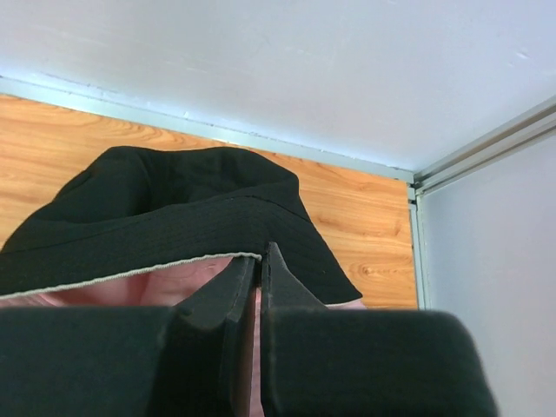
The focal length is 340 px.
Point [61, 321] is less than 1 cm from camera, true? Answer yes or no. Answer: no
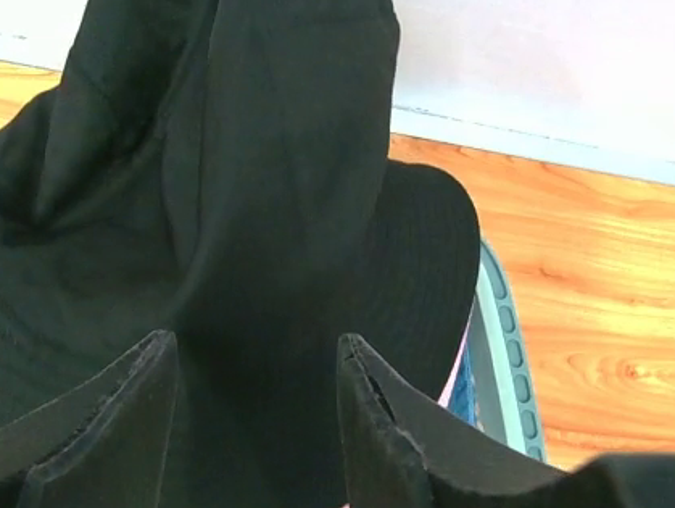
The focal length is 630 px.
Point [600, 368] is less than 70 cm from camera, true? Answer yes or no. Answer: yes
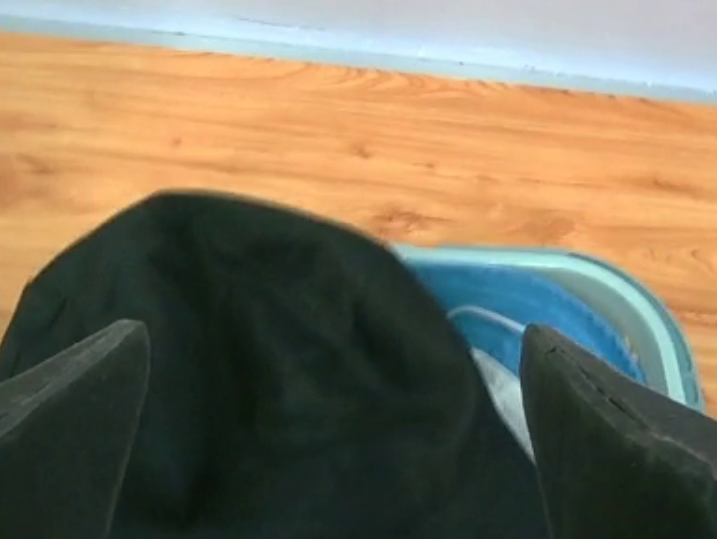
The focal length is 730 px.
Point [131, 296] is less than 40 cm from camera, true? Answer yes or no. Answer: yes
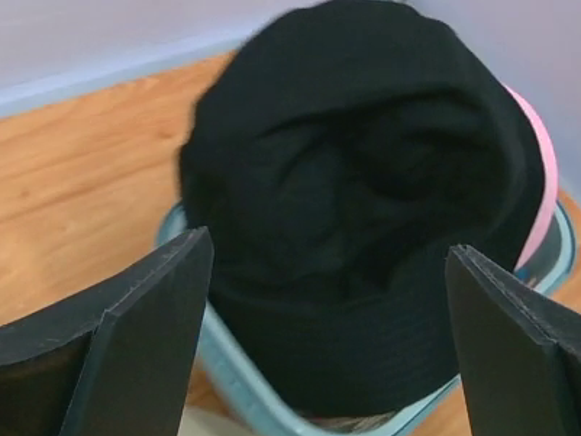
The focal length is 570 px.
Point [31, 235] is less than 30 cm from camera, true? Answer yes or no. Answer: no
